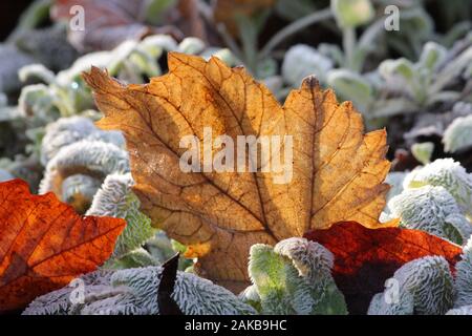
- Judge whether the red leaf seen at (376, 256) lies more than 53 cm away from the camera.
= no
- Find the depth of the large golden brown leaf seen at (241, 196). I need it in cm. Leave out the unit.
= 41.6
- I'm wondering how far the red leaf seen at (376, 256) is from the large golden brown leaf seen at (241, 196). I need it in cm. Leave out the unit.
= 4.9
- Find the depth of the spot at (343, 110). I need it in cm. Leave out the unit.
= 39.9
